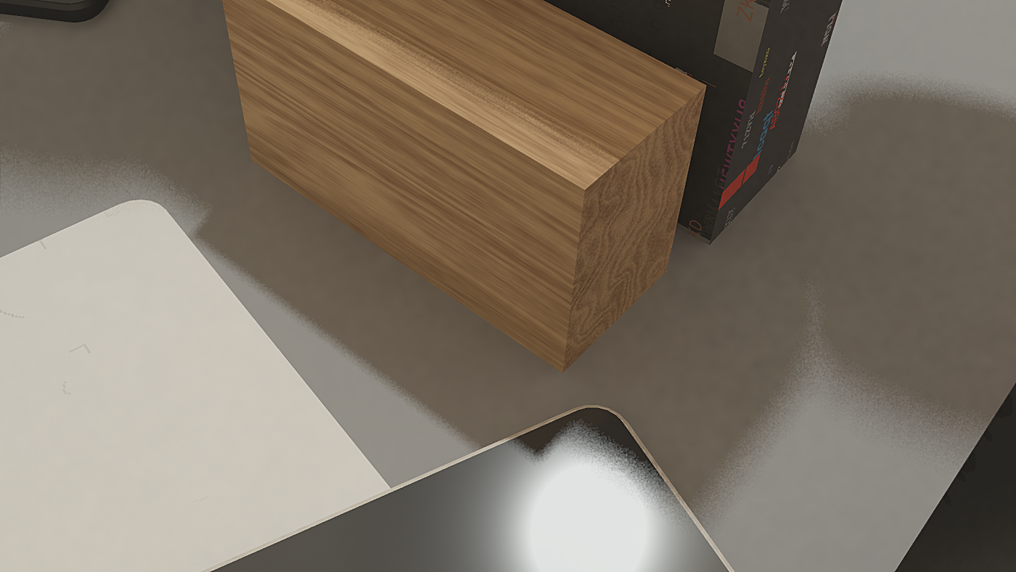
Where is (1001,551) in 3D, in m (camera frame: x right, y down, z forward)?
(0.079, 0.043, 0.182)

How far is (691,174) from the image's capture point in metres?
0.350

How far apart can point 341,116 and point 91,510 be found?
0.128 meters

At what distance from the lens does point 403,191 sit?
0.330 meters

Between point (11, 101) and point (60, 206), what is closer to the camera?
point (60, 206)

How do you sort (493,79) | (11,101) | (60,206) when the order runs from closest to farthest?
(493,79) < (60,206) < (11,101)

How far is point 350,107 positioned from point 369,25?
24mm

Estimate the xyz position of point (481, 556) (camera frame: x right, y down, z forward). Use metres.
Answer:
(-0.007, 0.067, 0.282)

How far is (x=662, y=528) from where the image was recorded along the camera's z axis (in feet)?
0.946

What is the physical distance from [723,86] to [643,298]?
70mm

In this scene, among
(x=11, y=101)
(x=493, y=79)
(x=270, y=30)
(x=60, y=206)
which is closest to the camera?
(x=493, y=79)

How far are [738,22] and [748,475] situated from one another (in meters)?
0.123

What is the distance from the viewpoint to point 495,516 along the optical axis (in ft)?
0.948

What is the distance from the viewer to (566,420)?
12.16 inches

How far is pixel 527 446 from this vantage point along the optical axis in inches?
11.94

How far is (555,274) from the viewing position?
303mm

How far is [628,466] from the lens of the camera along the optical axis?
0.300 m

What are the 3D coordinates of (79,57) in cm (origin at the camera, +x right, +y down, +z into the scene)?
(-15.7, -8.4, 41.5)

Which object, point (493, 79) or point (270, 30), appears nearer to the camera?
point (493, 79)

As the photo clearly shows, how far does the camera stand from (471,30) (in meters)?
0.312

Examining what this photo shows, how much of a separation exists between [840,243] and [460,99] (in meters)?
0.146

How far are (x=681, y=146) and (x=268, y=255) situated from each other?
13.4 centimetres
